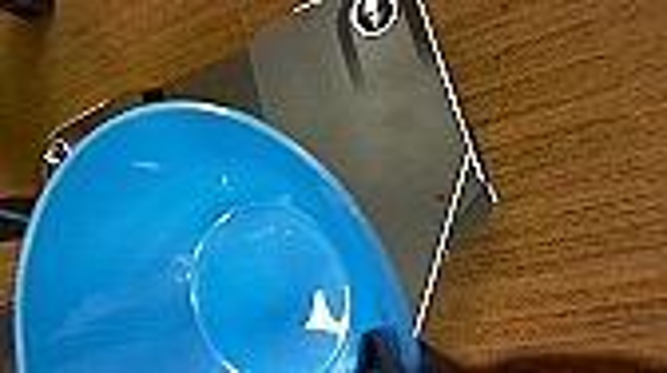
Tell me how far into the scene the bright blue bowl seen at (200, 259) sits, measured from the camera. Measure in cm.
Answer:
The camera is 19.3 cm from the bright blue bowl seen at (200, 259).
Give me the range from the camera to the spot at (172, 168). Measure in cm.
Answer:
Estimated at 16.8 cm.
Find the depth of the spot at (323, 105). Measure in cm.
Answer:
It's 44.6 cm away.
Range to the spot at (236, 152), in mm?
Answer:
Maybe 156 mm.
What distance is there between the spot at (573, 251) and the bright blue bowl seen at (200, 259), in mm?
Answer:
Somewhere around 590 mm.
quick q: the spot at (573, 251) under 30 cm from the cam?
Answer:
No.
